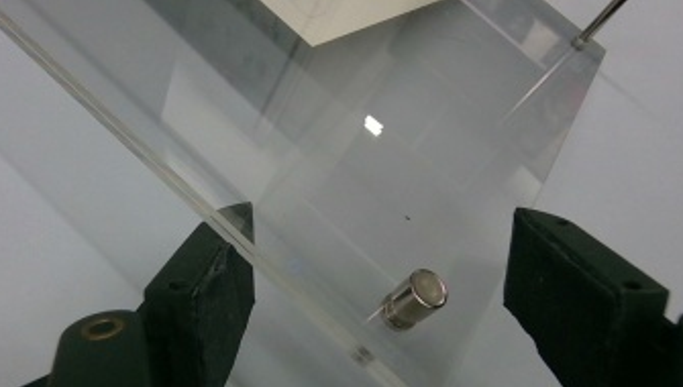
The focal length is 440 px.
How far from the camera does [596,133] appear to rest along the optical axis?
0.213 meters

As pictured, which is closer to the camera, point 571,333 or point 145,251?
point 571,333

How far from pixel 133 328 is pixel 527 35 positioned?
0.818 feet

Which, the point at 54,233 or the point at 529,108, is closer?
the point at 54,233

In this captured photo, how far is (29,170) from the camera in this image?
5.34 inches

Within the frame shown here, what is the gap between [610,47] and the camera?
25.5cm

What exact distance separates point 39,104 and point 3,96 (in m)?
0.011

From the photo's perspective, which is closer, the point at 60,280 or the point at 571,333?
the point at 571,333

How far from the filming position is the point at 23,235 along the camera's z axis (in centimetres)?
12.8

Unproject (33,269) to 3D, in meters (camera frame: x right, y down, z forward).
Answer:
(-0.088, 0.022, 0.125)

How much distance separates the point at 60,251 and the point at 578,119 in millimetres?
222

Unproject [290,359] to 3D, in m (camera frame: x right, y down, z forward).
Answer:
(-0.015, 0.050, 0.131)

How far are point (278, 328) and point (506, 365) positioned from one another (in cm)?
8.1

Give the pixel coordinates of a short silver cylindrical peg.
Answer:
[414, 300]

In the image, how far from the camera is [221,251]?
80 millimetres

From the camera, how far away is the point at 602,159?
0.205m

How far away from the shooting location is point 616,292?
0.067m

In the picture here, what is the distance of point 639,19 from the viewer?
0.287m
